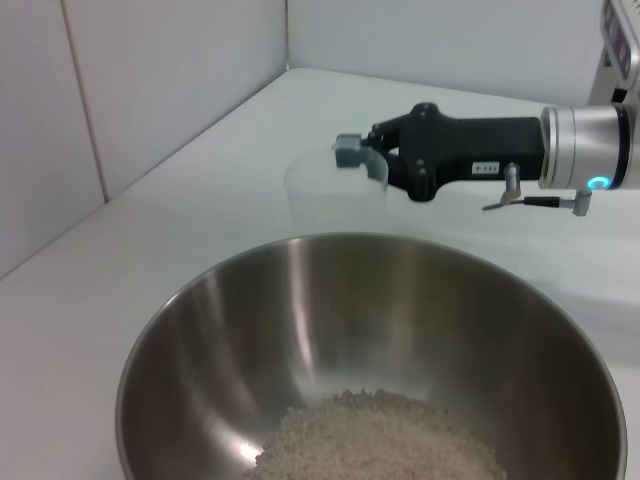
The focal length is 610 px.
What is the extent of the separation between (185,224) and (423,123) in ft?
0.75

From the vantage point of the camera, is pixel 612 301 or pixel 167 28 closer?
pixel 612 301

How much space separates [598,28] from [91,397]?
24.93 inches

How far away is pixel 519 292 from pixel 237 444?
0.18 m

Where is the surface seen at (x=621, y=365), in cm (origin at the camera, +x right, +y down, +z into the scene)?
(19.8, 7.9, 39.6)

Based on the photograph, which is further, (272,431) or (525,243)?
(525,243)

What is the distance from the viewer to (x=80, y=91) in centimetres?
49.4

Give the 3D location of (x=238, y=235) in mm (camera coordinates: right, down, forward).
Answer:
(-63, -6, 516)

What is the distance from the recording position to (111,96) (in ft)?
1.74

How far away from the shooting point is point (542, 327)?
327mm

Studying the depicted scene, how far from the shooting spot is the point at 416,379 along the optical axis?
0.38 m

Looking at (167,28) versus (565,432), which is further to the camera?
(167,28)

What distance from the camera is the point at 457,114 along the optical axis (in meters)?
0.71

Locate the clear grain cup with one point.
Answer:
(332, 201)

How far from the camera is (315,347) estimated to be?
382 millimetres

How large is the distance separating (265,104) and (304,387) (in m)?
0.45

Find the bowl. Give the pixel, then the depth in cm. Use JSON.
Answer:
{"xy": [301, 299], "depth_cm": 37.6}

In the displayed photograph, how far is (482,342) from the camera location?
35.5cm

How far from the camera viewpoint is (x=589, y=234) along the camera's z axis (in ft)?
1.69
